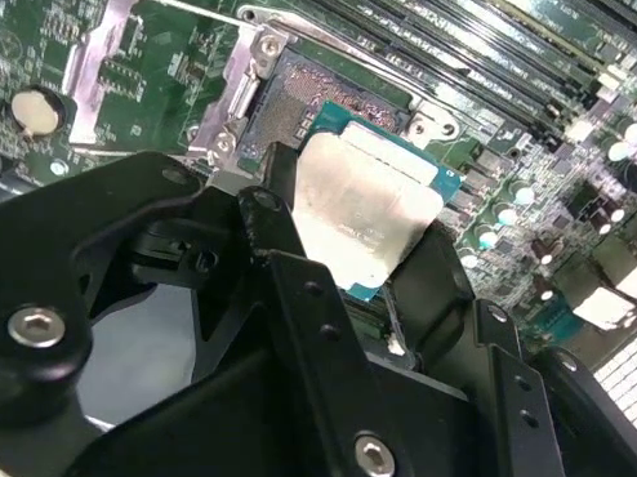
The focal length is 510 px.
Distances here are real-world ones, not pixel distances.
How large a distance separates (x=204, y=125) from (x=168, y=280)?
12.1 centimetres

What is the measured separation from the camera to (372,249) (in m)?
0.157

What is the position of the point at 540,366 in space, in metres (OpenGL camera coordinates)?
(0.050, -0.029, -0.115)

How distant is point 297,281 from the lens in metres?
0.089

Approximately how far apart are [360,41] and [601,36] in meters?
0.094

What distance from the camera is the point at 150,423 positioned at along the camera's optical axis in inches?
2.49

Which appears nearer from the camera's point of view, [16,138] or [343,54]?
[343,54]

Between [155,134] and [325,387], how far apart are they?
18.7 centimetres

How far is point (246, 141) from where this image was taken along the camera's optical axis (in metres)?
0.223

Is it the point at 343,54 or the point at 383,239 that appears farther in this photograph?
the point at 343,54

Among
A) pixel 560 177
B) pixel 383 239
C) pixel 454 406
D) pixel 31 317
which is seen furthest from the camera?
pixel 560 177

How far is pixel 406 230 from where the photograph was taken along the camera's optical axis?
0.153 meters

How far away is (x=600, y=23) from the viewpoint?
0.192m

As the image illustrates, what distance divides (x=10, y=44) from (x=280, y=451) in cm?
21.8

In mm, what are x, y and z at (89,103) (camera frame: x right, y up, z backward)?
(-78, 46, -172)

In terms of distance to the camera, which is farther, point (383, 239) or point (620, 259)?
point (620, 259)

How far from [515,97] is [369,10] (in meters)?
0.070

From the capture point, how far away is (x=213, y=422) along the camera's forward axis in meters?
0.067

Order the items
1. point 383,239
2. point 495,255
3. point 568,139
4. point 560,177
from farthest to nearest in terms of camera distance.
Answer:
point 495,255 > point 560,177 > point 568,139 > point 383,239

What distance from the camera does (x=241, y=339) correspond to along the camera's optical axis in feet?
0.309

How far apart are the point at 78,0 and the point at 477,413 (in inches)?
8.15

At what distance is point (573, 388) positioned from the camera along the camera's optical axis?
0.107 metres

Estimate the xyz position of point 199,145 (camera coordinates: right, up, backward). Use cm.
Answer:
(-5.1, 4.0, -22.0)
